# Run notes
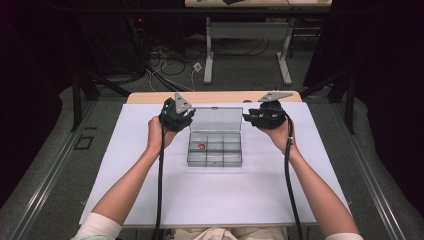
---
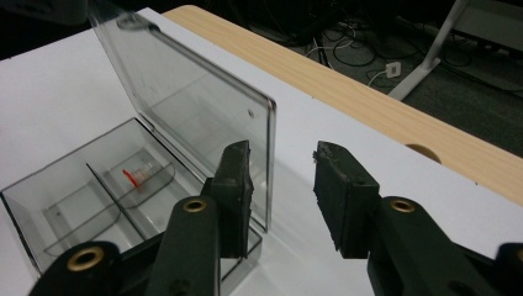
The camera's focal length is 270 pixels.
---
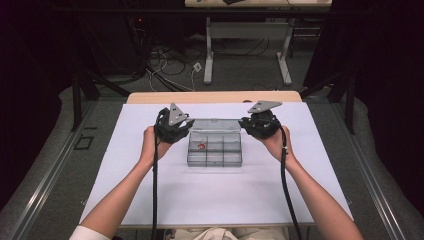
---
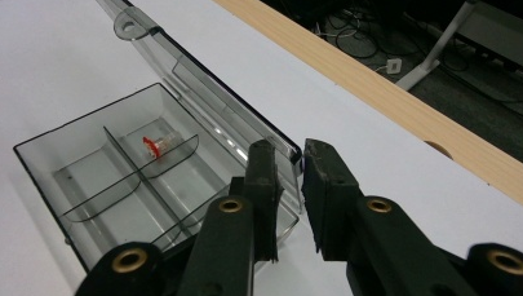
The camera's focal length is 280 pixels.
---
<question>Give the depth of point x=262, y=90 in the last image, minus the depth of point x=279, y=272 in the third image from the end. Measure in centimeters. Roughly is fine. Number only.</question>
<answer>12</answer>
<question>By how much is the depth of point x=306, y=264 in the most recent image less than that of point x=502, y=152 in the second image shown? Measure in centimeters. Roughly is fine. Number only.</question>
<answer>10</answer>
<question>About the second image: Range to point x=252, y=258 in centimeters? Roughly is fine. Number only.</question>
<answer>20</answer>
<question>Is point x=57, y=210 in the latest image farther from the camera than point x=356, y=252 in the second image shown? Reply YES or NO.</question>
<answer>YES</answer>
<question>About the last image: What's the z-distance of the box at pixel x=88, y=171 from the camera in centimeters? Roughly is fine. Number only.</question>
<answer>25</answer>
